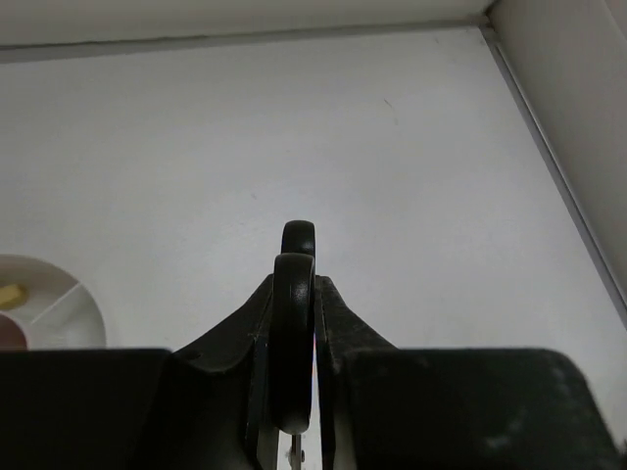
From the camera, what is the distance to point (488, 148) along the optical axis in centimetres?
61.3

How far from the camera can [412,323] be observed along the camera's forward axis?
0.485 m

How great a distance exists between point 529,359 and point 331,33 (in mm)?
622

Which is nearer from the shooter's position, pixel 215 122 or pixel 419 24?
pixel 215 122

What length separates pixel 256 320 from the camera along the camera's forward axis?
96mm

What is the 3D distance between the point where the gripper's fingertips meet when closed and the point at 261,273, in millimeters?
294

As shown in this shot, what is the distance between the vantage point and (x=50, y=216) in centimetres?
38.0

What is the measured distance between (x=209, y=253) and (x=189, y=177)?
9.1cm

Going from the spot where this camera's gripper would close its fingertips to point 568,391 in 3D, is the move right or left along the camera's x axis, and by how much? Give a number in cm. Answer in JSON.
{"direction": "right", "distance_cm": 2.7}

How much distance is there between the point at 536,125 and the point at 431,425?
0.787 m

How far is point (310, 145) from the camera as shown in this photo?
0.503m

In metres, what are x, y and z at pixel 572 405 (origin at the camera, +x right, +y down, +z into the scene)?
(0.021, 0.014, 0.031)

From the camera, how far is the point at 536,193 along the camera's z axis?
0.624m

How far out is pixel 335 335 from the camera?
8.6 centimetres

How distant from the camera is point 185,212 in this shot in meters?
0.427

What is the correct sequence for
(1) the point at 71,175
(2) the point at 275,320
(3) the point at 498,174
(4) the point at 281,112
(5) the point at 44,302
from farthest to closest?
1. (3) the point at 498,174
2. (4) the point at 281,112
3. (1) the point at 71,175
4. (5) the point at 44,302
5. (2) the point at 275,320

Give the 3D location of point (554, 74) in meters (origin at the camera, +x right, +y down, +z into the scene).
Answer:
(0.416, -0.289, 0.660)

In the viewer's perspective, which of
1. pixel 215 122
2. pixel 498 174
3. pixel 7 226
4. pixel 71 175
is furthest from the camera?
pixel 498 174

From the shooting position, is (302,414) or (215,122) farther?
(215,122)

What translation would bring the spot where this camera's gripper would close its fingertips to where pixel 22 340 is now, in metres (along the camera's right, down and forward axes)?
(-0.191, 0.051, 0.105)

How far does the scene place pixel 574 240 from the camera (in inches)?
24.63

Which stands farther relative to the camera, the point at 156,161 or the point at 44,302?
the point at 156,161

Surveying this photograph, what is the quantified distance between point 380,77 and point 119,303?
18.44 inches

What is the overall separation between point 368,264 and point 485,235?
202mm

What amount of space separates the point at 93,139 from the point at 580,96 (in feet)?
2.399

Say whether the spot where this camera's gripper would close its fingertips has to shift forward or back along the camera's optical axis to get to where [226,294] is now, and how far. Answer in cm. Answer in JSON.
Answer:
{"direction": "forward", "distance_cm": 26.9}

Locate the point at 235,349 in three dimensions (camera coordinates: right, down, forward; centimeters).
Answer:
(-1.6, 2.2, 7.8)
